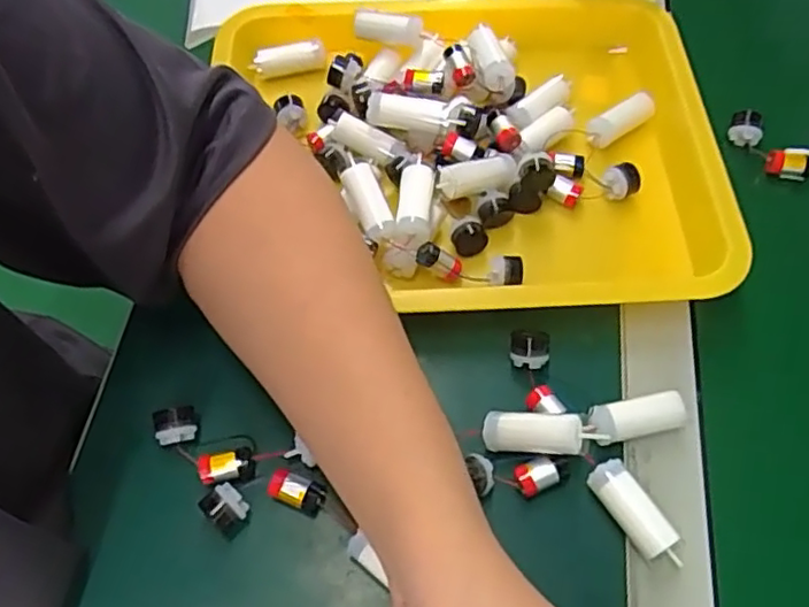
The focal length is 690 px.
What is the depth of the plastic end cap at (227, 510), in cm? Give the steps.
Opposite edges: (208, 491), (244, 526)
Physical size ≈ 2.6 cm
Size in pixels = √((244 - 208)² + (526 - 491)²) = 50 px
Depth = focal length · physical size / size in pixels = 690 · 2.6 / 50 = 35.9 cm
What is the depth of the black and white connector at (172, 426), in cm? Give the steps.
Opposite edges: (153, 426), (198, 426)
Physical size ≈ 2.4 cm
Size in pixels = 198 - 153 = 45 px
Depth = focal length · physical size / size in pixels = 690 · 2.4 / 45 = 36.8 cm
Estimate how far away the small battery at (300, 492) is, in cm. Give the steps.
Opposite edges: (270, 479), (324, 504)
Physical size ≈ 3.1 cm
Size in pixels = √((324 - 270)² + (504 - 479)²) = 60 px
Depth = focal length · physical size / size in pixels = 690 · 3.1 / 60 = 35.6 cm
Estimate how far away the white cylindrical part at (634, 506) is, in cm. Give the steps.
Opposite edges: (598, 464), (678, 568)
Physical size ≈ 6.6 cm
Size in pixels = √((678 - 598)² + (568 - 464)²) = 131 px
Depth = focal length · physical size / size in pixels = 690 · 6.6 / 131 = 34.8 cm
